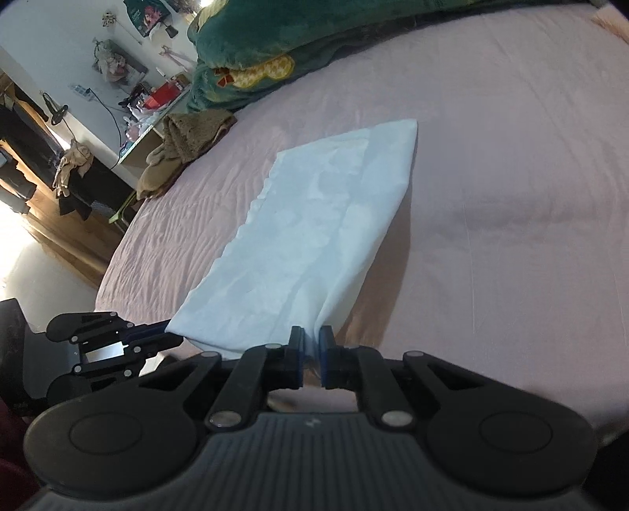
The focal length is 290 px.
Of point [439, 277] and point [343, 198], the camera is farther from point [343, 198].
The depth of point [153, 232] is 0.662 m.
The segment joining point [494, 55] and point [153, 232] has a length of 0.844 m.
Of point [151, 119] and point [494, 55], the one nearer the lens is point [494, 55].
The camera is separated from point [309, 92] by 0.625 m.
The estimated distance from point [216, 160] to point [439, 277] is 0.659 m.
